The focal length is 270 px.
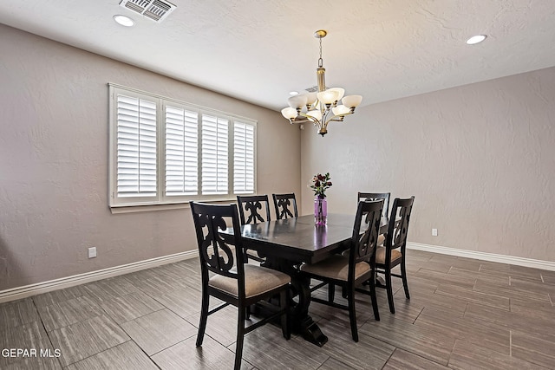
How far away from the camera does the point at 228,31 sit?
2746mm

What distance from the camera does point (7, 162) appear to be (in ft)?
8.75

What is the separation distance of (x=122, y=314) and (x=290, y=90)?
3.76 m

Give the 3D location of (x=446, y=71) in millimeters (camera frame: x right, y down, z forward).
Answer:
(2344, -1579, 3734)

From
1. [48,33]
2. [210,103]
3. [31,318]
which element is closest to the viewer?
[31,318]

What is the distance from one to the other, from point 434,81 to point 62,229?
210 inches

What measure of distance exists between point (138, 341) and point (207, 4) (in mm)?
2799

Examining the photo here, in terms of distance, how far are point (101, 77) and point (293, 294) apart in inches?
132

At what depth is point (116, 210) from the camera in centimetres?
339

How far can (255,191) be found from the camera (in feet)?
17.3

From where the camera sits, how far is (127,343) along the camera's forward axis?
6.48ft

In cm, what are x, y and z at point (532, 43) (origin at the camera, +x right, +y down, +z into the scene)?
(283, -157, 299)

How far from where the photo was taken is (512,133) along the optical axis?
12.8ft

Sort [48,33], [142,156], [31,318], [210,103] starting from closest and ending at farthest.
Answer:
[31,318] < [48,33] < [142,156] < [210,103]

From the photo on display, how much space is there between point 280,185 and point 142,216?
2913 millimetres

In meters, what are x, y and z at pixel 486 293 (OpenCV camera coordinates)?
(2.22, 1.15, 2.86)

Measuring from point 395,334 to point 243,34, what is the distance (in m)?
3.08

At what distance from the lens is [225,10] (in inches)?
95.6

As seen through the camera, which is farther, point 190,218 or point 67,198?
point 190,218

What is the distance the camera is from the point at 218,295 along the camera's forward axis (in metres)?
1.87

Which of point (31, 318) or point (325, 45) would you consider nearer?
point (31, 318)

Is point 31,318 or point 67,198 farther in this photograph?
point 67,198

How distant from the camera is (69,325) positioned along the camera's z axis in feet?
7.27
